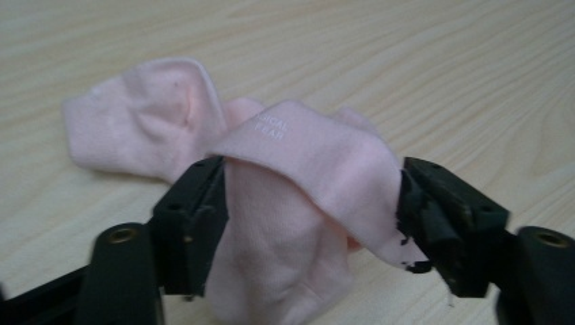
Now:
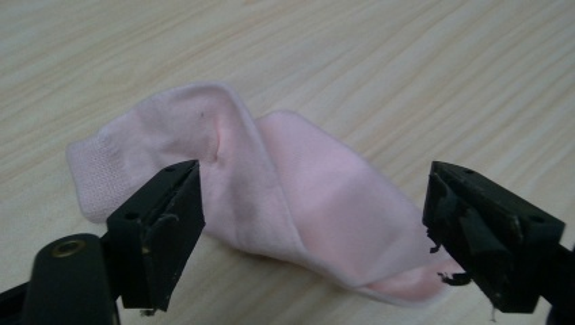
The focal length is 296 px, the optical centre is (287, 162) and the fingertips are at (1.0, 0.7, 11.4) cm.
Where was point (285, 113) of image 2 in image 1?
[249, 99]
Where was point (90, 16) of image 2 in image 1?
[97, 9]
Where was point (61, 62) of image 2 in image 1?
[67, 41]
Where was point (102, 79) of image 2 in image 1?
[101, 58]
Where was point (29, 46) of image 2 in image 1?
[39, 25]
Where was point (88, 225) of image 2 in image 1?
[74, 168]
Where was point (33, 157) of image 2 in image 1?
[30, 113]
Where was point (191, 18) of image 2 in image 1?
[183, 21]
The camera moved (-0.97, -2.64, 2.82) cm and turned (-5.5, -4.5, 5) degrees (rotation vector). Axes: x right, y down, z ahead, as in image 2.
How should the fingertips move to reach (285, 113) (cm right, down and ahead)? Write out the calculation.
Same point in image 1: (249, 99)
Lens distortion: small
With the camera's turn undone = (249, 99) rotated by (5.5, 4.5, -5) degrees = (265, 72)
Parallax in y = 72 - 113 = -41 px
Pixels from centre = 72 - 162 = -90 px
Depth = (focal length * move down - pixels from centre * move ahead) / parallax = (296 * (-2.64) - (-90) * 2.82) / (-41) = (-781.44 - (-253.8)) / (-41) = -527.64 / (-41) = 12.9 cm
Right of the camera = (x - centre x) * depth / focal length = (285 - 287) * 12.9 / 296 = -0.1 cm
Down from the camera = (y - centre y) * depth / focal length = (113 - 162) * 12.9 / 296 = -2.1 cm
Offset = (right, down, depth) - fingertips = (-0.1, -2.1, 12.9) - (1.0, 0.7, 11.4) = (-1.1, -2.8, 1.5) cm
Between the fingers? no
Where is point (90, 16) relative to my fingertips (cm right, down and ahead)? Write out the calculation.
Same point in image 1: (97, 9)
Lens distortion: small
With the camera's turn undone = (97, 9) rotated by (5.5, 4.5, -5) degrees = (106, -4)
Parallax in y = -4 - 16 = -20 px
Pixels from centre = -4 - 162 = -166 px
Depth = (focal length * move down - pixels from centre * move ahead) / parallax = (296 * (-2.64) - (-166) * 2.82) / (-20) = (-781.44 - (-468.12)) / (-20) = -313.32 / (-20) = 15.7 cm
Right of the camera: about -10.6 cm
Down from the camera: about -7.9 cm
Offset = (right, down, depth) - fingertips = (-10.6, -7.9, 15.7) - (1.0, 0.7, 11.4) = (-11.6, -8.6, 4.3) cm
Between the fingers? no
